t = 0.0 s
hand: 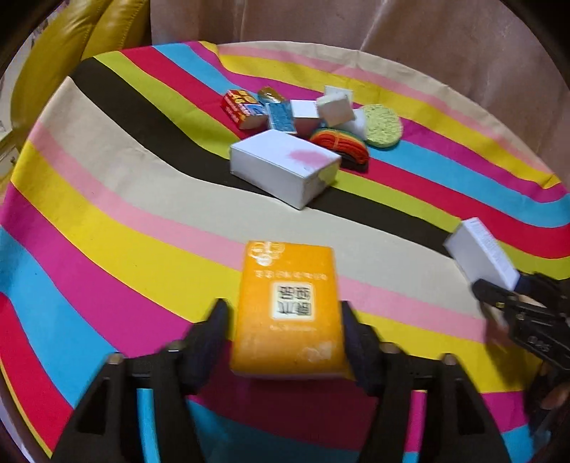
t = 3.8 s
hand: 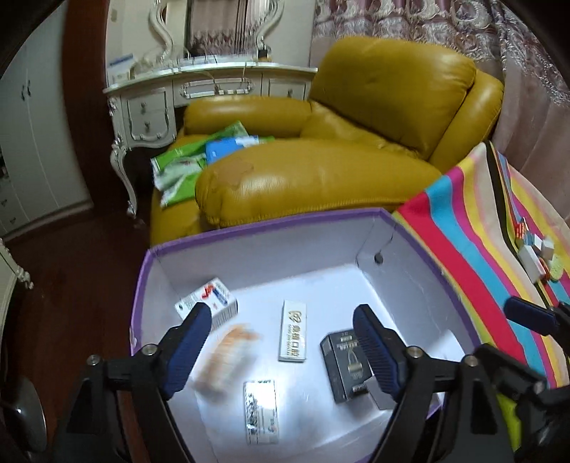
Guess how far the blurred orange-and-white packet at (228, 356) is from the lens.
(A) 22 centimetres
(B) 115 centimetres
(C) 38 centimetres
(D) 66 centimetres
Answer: (A) 22 centimetres
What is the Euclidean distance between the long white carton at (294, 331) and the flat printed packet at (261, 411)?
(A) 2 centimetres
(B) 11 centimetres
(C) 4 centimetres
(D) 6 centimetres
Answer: (B) 11 centimetres
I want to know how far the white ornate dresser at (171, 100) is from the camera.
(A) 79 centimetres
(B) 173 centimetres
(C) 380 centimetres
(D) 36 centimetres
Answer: (A) 79 centimetres
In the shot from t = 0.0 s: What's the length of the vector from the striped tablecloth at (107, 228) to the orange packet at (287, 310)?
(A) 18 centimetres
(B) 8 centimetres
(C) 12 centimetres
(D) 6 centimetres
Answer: (A) 18 centimetres
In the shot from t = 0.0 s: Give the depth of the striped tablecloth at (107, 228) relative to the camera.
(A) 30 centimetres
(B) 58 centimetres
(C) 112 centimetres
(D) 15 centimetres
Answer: (D) 15 centimetres
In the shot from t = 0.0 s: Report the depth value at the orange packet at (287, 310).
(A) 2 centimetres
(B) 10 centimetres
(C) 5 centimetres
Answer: (B) 10 centimetres
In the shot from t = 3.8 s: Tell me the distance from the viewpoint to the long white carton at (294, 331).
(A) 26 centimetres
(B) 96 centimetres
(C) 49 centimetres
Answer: (A) 26 centimetres
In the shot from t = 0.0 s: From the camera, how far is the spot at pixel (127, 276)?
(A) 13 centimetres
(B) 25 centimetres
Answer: (A) 13 centimetres
